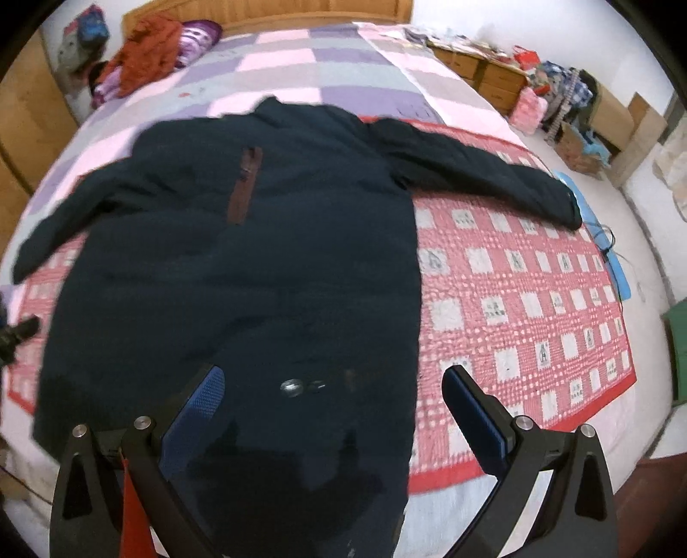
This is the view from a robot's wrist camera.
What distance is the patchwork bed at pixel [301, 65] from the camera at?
71.5 cm.
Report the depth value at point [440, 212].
36.2 cm.
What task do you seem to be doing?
Folding a garment
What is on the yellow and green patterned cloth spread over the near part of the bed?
That patterned cloth is actually red and white, and a dark garment is lying on it.
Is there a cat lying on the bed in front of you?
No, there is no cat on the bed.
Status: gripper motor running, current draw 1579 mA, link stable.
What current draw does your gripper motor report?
My gripper motor reports a current draw of 1579 mA.
